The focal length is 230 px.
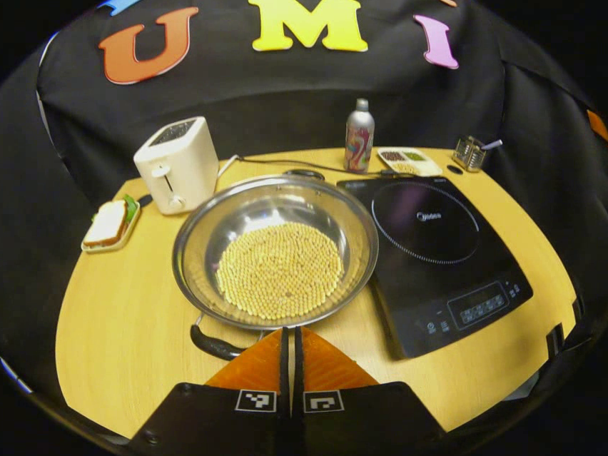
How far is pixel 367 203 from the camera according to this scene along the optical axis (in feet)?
1.133

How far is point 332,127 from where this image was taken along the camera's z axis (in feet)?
2.103

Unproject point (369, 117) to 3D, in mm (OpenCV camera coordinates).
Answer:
(135, -259, 406)

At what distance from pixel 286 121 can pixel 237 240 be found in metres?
0.459

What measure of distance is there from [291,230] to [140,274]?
273 millimetres

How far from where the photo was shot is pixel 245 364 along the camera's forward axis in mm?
93

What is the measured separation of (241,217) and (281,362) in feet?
0.953

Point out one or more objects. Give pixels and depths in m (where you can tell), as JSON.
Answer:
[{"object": "white toaster", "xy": [179, 163], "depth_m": 0.337}, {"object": "round wooden table", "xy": [128, 317], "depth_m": 0.243}, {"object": "small glass holder", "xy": [470, 152]}, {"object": "slim metal bottle", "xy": [359, 137], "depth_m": 0.431}, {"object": "small tray", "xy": [121, 242], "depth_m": 0.339}, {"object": "divided white dish", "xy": [409, 161], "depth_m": 0.503}]

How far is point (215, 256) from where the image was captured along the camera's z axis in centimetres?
31.4

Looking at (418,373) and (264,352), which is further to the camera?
(418,373)

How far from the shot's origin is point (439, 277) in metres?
0.240

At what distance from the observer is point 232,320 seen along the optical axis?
209 millimetres

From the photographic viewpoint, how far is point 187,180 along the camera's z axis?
0.367 m

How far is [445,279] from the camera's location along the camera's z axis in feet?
0.777

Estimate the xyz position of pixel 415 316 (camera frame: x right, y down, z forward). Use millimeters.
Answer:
(122, 107, 209)

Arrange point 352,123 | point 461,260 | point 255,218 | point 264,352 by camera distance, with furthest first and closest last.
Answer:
point 352,123, point 255,218, point 461,260, point 264,352

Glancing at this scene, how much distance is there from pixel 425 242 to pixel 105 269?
0.549 meters

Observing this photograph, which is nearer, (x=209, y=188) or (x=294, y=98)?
(x=209, y=188)
